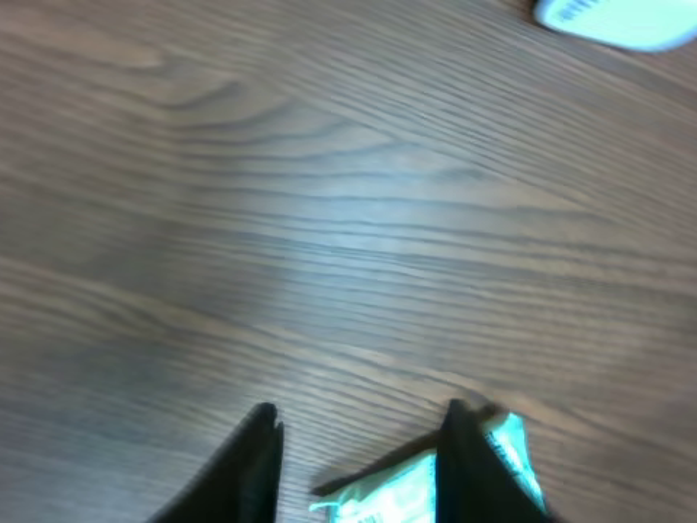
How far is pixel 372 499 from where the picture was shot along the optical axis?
0.871ft

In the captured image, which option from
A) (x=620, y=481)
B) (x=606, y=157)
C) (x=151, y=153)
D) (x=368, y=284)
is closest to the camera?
(x=151, y=153)

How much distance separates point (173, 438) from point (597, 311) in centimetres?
26.3

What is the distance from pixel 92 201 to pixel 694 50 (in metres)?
0.36

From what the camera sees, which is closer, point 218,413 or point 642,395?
point 218,413

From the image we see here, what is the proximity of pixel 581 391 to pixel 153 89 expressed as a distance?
0.31m

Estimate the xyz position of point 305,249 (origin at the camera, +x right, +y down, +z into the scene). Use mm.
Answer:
(-24, -7, 259)

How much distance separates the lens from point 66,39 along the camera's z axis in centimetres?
22.8

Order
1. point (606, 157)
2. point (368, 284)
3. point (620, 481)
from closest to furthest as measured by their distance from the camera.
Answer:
point (368, 284)
point (606, 157)
point (620, 481)

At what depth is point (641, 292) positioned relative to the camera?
0.30 metres

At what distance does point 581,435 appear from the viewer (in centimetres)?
30.3

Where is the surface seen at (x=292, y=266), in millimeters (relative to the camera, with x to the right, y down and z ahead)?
(-31, 3, 259)

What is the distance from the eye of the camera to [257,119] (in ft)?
0.82

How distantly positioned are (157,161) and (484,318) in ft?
0.67

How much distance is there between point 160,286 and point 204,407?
7.0cm

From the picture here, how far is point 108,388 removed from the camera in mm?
245

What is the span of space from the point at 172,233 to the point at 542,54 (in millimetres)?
234

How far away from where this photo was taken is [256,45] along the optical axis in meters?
0.25

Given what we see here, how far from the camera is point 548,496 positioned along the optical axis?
0.30 m

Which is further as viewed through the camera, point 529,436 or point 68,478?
point 529,436

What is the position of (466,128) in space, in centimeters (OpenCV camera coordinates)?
(6.7, -7.6, 27.2)

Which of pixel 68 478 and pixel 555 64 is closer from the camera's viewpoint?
pixel 68 478

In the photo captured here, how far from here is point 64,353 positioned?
0.784 ft
